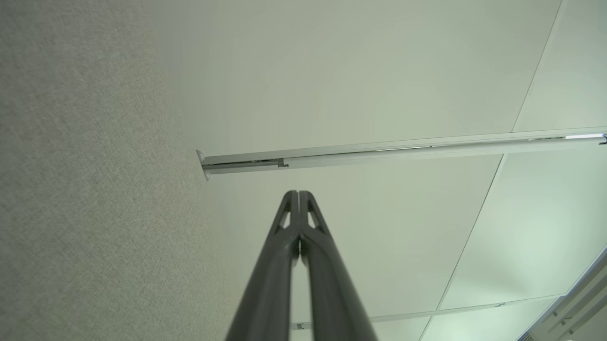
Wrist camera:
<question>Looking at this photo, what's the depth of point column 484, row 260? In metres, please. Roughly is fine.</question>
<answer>1.09</answer>
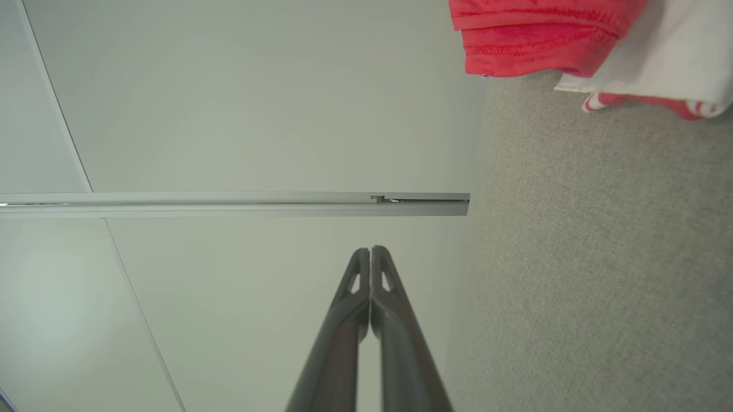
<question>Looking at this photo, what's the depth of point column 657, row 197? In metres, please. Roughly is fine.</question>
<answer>0.13</answer>
